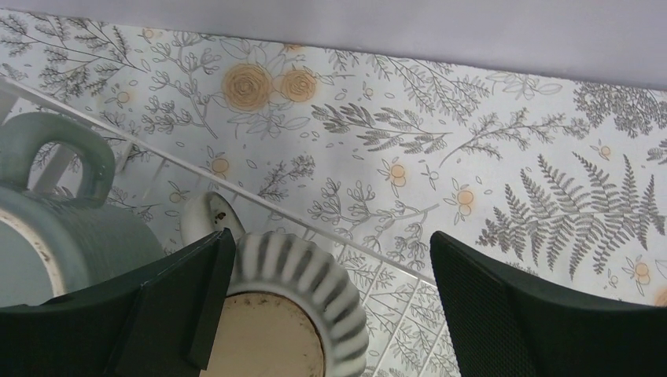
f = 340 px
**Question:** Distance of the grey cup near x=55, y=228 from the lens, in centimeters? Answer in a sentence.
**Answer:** I'd estimate 13.3 cm.

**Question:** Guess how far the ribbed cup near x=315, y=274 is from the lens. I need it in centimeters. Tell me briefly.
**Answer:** 15.4 cm from the camera.

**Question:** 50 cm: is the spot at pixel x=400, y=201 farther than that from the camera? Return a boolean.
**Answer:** False

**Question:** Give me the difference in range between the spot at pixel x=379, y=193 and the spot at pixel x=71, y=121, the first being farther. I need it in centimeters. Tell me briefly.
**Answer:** About 9.6 cm further away.

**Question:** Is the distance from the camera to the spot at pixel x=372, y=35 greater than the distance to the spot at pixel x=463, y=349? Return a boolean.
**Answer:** True

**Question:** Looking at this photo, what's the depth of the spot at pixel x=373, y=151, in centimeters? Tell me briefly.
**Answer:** About 26.8 cm.

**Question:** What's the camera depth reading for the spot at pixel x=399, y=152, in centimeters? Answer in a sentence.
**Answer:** Its depth is about 26.9 cm.

